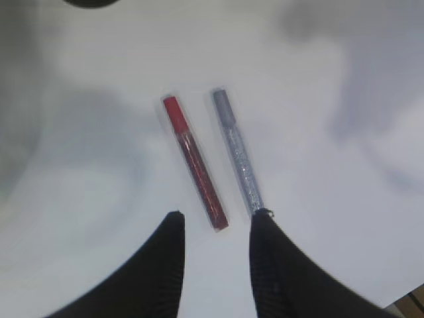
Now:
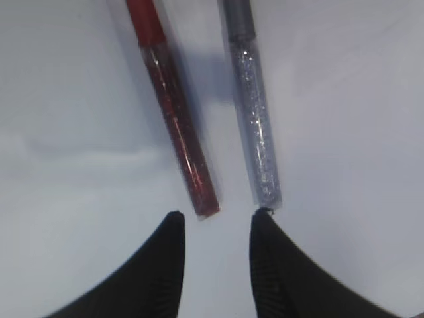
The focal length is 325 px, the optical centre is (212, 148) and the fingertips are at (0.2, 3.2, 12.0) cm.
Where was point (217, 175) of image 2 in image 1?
[224, 203]
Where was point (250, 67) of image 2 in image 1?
[234, 137]
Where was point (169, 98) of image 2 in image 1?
[192, 157]
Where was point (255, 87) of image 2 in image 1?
[239, 147]
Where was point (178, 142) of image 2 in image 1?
[199, 182]
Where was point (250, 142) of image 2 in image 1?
[241, 179]
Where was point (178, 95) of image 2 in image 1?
[196, 155]
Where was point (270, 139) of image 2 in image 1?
[253, 175]
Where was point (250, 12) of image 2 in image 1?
[231, 111]
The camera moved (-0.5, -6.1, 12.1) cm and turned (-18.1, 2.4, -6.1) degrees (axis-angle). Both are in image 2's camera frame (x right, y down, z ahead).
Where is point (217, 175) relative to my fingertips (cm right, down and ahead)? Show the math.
Same point in image 1: (224, 203)
Lens distortion: small
Corrected for the turn = (224, 203) rotated by (18.1, -2.4, 6.1) degrees = (210, 100)
Shift in y = 100 - 175 = -75 px
Pixels from centre = 100 - 148 = -48 px
Depth = (focal length × move down - pixels from centre × move ahead) / shift = (325 × (-6.1) - (-48) × 12.1) / (-75) = (-1982.5 - (-580.8)) / (-75) = -1401.7 / (-75) = 18.7 cm
Right of the camera = (x - centre x) × depth / focal length = (217 - 212) × 18.7 / 325 = 0.3 cm
Down from the camera = (y - centre y) × depth / focal length = (175 - 148) × 18.7 / 325 = 1.6 cm
From the fingertips = (right, down, depth) - fingertips = (0.3, 1.6, 18.7) - (0.2, 3.2, 12.0) = (0.1, -1.6, 6.7) cm
Would the fingertips close on that exact spot? no
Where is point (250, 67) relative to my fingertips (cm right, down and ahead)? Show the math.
Same point in image 1: (234, 137)
Lens distortion: small
Corrected for the turn = (234, 137) rotated by (18.1, -2.4, 6.1) degrees = (228, 32)
Shift in y = 32 - 67 = -35 px
Pixels from centre = 32 - 148 = -116 px
Depth = (focal length × move down - pixels from centre × move ahead) / shift = (325 × (-6.1) - (-116) × 12.1) / (-35) = (-1982.5 - (-1403.6)) / (-35) = -578.9 / (-35) = 16.5 cm
Right of the camera = (x - centre x) × depth / focal length = (250 - 212) × 16.5 / 325 = 1.9 cm
Down from the camera = (y - centre y) × depth / focal length = (67 - 148) × 16.5 / 325 = -4.1 cm
From the fingertips = (right, down, depth) - fingertips = (1.9, -4.1, 16.5) - (0.2, 3.2, 12.0) = (1.7, -7.3, 4.5) cm
Would the fingertips close on that exact spot? no
